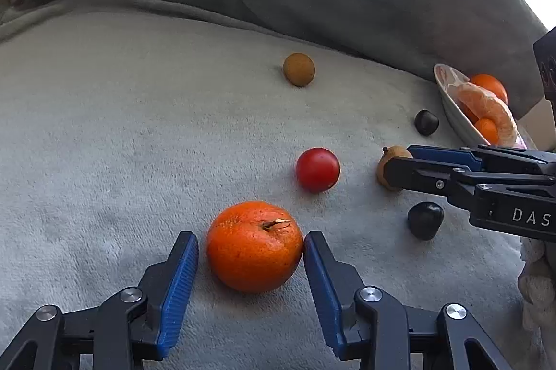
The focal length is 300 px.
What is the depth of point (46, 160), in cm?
12.8
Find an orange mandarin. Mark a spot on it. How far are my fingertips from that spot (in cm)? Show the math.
Where the fingertips would meet: pixel (250, 239), depth ≈ 13.1 cm
Orange mandarin: pixel (254, 246), depth ≈ 10.6 cm
Forward = object depth - fingertip depth = 10.6 - 13.1 = -2.5 cm
Right of the fingertips ≈ 0.1 cm
Down from the fingertips ≈ -0.4 cm
Total distance = √(forward² + right² + down²) = √((-2.5)² + 0.1² + (-0.4)²) = 2.5 cm
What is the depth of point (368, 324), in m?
0.07
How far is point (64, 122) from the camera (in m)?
0.14
